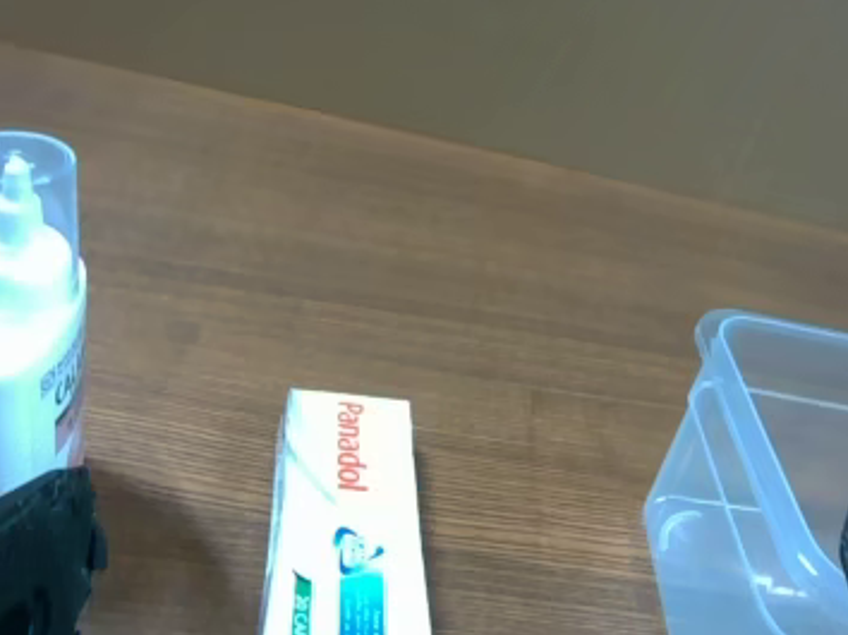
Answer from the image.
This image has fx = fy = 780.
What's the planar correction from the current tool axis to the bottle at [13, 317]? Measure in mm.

118 to the left / 34 down

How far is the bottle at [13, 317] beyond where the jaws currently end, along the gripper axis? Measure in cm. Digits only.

9.8

